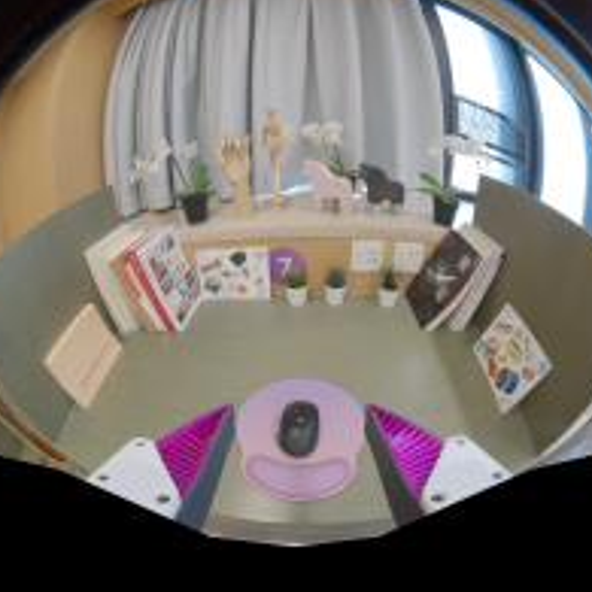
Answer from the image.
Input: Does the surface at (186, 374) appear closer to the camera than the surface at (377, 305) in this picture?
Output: yep
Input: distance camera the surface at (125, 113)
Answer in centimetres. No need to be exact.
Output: roughly 69 cm
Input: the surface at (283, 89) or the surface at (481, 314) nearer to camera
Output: the surface at (481, 314)
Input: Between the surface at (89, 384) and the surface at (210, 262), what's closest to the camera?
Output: the surface at (89, 384)
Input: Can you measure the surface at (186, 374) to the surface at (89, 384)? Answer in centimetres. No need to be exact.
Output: roughly 26 cm
